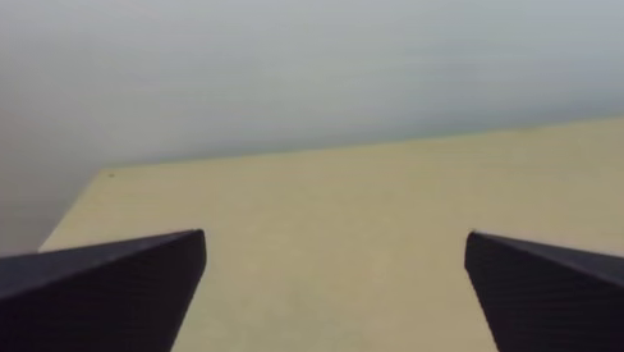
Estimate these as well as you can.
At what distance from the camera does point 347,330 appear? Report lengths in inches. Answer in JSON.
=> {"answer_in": 11.2}
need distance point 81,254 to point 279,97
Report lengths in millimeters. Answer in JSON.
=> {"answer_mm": 521}
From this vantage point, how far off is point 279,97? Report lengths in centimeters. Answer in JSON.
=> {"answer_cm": 57.8}
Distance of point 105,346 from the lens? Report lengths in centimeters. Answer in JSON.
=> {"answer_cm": 6.8}
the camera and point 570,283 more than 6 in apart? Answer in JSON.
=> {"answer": false}
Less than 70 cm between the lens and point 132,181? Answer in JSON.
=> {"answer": true}
